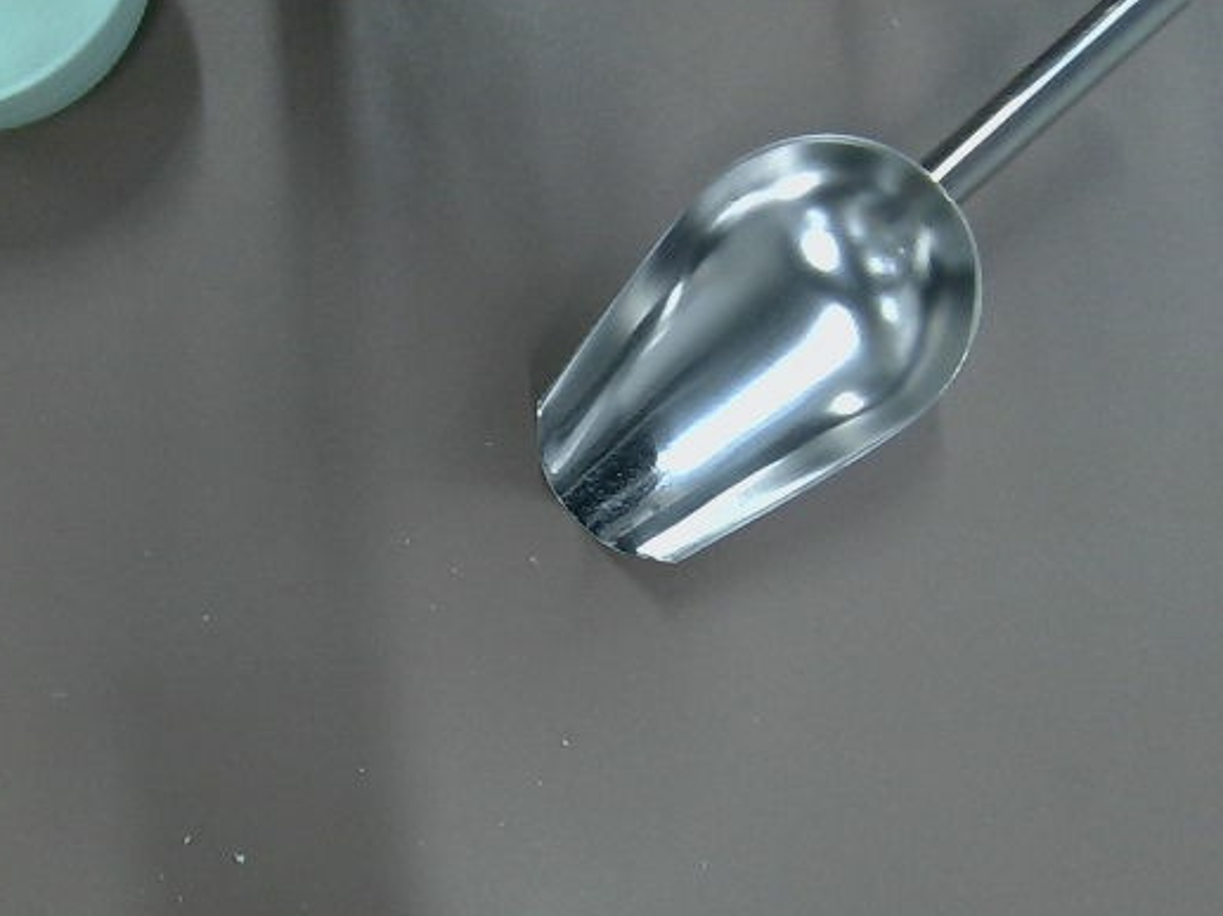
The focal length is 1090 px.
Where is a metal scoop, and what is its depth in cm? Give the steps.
Position in the image: (793, 323)
Endpoints: (765, 149), (971, 338)
Size in pixels = sqrt((971 - 765)^2 + (338 - 149)^2) = 280 px
Real size ≈ 8.5 cm
Depth = focal length * real size / size in pixels = 1090 * 8.5 / 280 = 33.1 cm
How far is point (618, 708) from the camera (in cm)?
37.1
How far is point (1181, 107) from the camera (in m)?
0.373
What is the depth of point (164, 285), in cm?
38.3
